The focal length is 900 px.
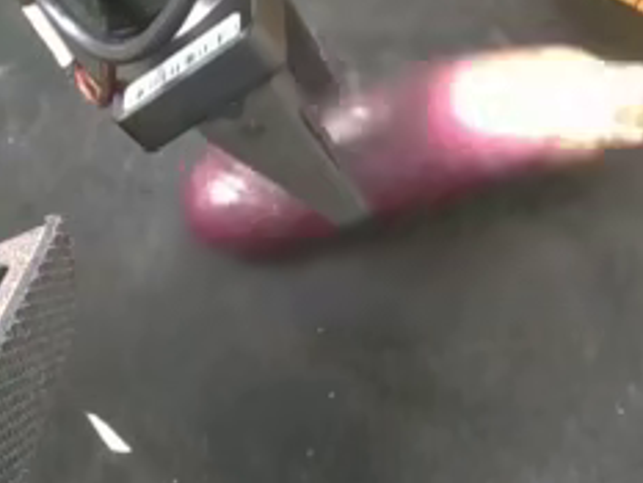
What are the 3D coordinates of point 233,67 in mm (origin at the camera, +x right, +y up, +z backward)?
(-22, 43, -228)

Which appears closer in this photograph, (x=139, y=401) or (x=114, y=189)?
(x=139, y=401)

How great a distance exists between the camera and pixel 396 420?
0.31m

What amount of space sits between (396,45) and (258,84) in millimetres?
166

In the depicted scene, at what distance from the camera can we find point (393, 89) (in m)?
0.32

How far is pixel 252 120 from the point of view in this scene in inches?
10.24

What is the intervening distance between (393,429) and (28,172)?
0.622 ft

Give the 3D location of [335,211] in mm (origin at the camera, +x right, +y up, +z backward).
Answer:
(5, 9, -292)

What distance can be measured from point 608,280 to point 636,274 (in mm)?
10

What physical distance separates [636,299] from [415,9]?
6.27 inches

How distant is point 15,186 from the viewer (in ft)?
1.24

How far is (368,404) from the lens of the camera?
0.32m

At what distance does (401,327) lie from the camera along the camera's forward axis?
12.88 inches

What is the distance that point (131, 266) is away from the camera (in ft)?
1.16

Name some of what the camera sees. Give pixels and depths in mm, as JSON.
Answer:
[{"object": "eggplant", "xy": [396, 144], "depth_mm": 315}]

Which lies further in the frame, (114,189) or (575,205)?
(114,189)

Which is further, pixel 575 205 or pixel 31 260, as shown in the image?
pixel 575 205

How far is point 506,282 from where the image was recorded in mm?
329
